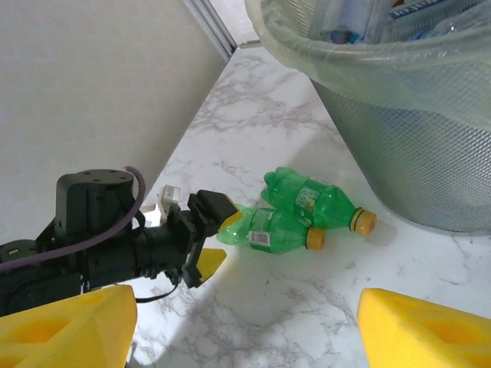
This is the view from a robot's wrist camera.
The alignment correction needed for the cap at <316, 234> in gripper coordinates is 8.8 cm to the right and 14.6 cm down.
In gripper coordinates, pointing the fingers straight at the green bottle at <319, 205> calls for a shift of 8.9 cm to the right and 10.7 cm down.
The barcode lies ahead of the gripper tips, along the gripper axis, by 27.1 cm.
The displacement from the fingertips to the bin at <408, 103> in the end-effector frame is 8.9 cm to the right, 4.4 cm up and 10.1 cm forward.
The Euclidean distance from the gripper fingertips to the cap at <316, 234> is 31.0 cm.
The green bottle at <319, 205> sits 29.9 cm from the gripper's fingertips.
